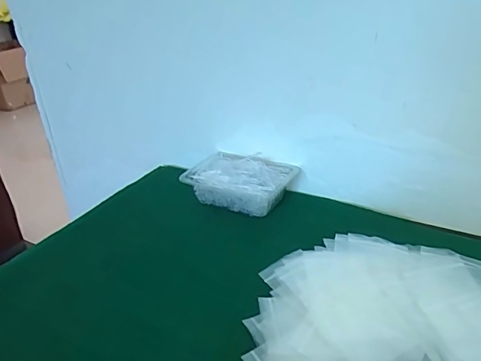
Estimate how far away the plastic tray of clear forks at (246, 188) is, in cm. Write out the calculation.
Edges: (186, 170), (283, 195)
True span ≈ 17.6 cm
Apparent span = √((283 − 186)² + (195 − 170)²) = 100 px
Focal length ≈ 430 px
Depth = focal length × true span / apparent span = 430 × 17.6 / 100 = 75.7 cm
